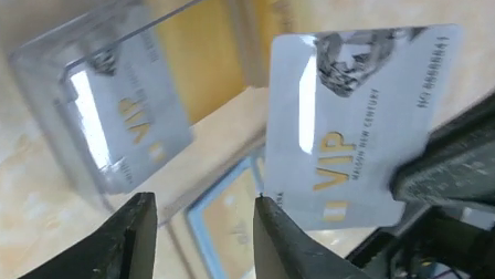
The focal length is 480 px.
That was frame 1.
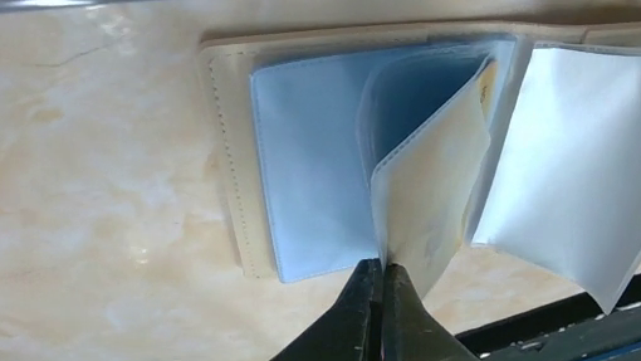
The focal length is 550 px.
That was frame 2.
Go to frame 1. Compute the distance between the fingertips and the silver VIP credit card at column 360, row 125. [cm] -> 5.9
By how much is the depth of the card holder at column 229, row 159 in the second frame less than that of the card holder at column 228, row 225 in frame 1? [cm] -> 19.6
